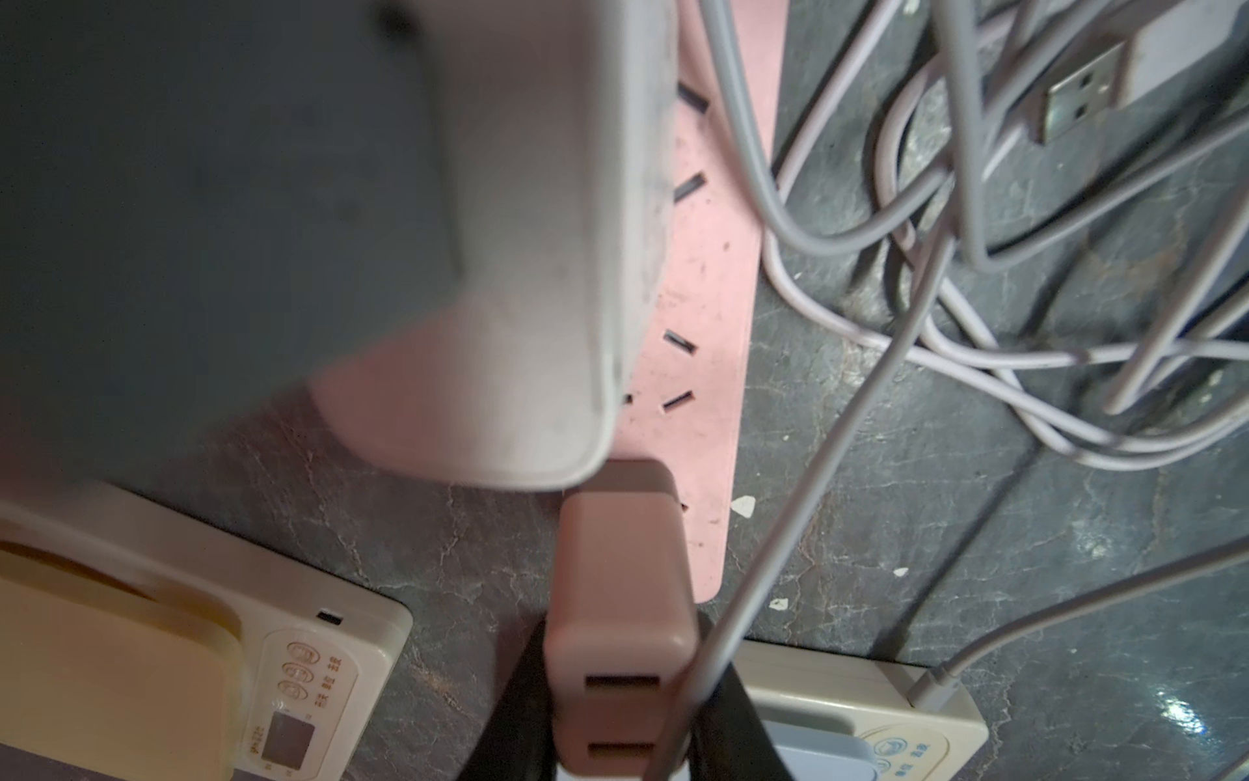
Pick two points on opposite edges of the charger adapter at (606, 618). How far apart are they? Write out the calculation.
Actual size ≈ 2.5 cm
Endpoints: (546, 618), (697, 618)
Apparent size = 697 − 546 = 151 px
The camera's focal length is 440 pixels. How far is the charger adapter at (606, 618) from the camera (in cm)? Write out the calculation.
Distance = focal length × actual size ÷ apparent size = 440 × 2.5 ÷ 151 = 7.3 cm
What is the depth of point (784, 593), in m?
0.165
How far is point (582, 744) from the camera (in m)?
0.077
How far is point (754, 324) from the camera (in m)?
0.120
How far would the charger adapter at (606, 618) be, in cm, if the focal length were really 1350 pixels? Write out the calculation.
Distance = focal length × actual size ÷ apparent size = 1350 × 2.5 ÷ 151 = 22.4 cm
